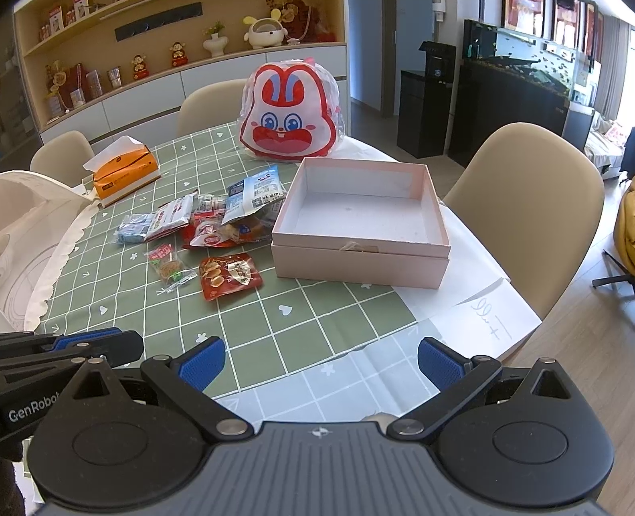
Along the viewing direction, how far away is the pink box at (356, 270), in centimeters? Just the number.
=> 34
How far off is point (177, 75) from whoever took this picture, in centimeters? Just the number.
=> 111
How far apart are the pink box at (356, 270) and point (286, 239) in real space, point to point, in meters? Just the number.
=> 0.09
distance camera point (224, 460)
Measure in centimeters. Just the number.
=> 4
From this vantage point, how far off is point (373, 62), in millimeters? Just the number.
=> 2694
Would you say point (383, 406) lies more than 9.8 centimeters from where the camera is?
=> yes
